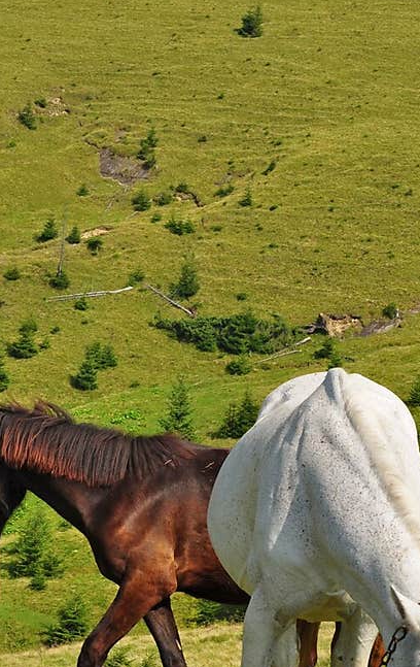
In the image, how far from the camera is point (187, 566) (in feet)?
27.1

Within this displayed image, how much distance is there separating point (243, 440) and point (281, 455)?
0.98 m

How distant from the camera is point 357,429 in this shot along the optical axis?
5439 millimetres

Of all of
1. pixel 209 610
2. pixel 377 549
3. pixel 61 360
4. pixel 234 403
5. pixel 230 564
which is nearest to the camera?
pixel 377 549

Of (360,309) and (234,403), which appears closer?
(234,403)

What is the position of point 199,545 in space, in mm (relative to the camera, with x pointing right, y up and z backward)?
(-91, -1751, -8269)

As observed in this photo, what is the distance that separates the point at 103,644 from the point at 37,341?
63.0m

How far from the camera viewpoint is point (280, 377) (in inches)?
2408

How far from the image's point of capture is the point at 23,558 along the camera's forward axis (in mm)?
46259

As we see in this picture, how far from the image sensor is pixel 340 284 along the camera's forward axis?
77.9 metres

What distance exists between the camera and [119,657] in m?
25.1

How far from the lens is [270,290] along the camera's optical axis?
7844 cm

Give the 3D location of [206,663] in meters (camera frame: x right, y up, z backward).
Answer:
(-0.09, -7.42, -22.30)

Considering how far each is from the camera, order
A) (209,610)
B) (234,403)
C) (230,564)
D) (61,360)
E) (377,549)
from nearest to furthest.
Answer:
(377,549) < (230,564) < (209,610) < (234,403) < (61,360)

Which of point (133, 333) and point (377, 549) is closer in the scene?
point (377, 549)

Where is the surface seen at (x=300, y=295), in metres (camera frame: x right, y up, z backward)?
(6.78, 2.79, -76.79)

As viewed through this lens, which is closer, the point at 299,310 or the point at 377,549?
the point at 377,549

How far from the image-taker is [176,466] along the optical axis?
8.71 meters

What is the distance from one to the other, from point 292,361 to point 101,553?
191 feet

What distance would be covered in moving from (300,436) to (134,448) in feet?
11.3

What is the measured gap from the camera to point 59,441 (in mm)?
8906

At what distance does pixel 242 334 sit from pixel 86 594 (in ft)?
103

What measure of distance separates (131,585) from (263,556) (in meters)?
2.91
